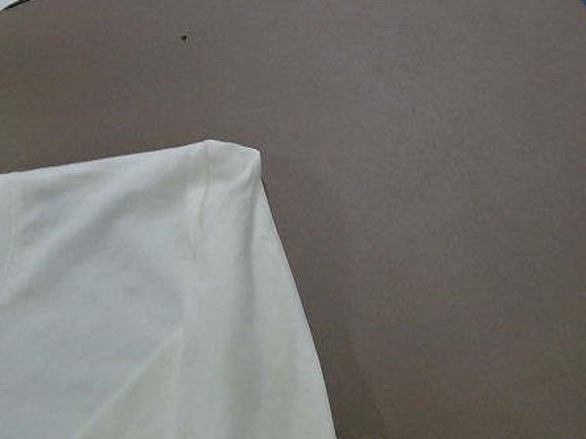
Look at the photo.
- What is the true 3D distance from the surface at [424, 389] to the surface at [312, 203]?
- Approximately 10.4 cm.
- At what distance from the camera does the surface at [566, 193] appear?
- Approximately 28.4 cm.
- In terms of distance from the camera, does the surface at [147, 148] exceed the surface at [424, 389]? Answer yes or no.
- Yes.
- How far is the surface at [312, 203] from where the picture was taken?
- Approximately 30.9 cm.
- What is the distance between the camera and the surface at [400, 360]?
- Approximately 27.3 cm.
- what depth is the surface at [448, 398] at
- Approximately 26.3 cm.
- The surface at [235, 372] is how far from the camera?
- Approximately 28.5 cm.
